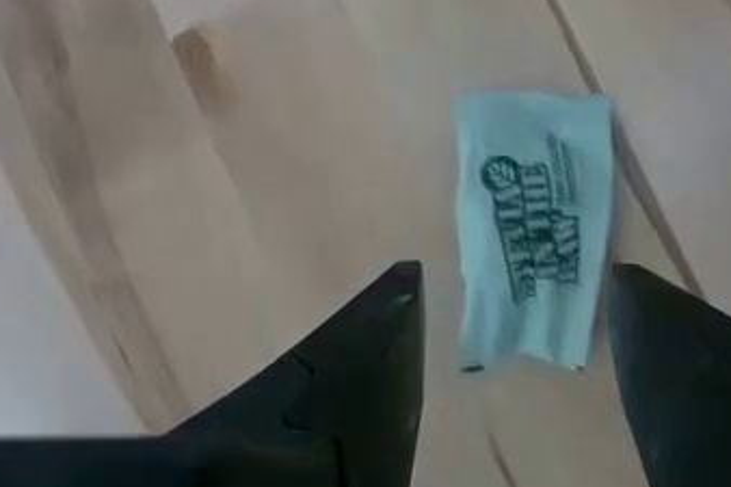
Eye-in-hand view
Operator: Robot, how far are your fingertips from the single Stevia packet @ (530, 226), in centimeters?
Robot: About 4.2 cm.
